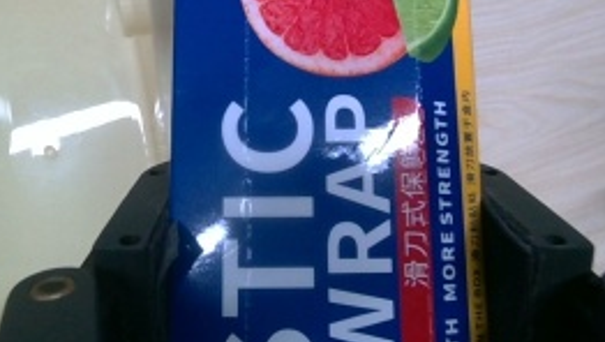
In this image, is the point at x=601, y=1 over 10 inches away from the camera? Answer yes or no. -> Yes
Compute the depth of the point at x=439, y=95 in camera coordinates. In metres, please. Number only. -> 0.088
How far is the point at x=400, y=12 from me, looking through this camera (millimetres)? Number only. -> 89
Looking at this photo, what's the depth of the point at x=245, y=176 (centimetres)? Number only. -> 8.2
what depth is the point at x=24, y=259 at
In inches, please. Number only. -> 12.4
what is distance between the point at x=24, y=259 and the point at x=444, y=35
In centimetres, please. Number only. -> 31.6
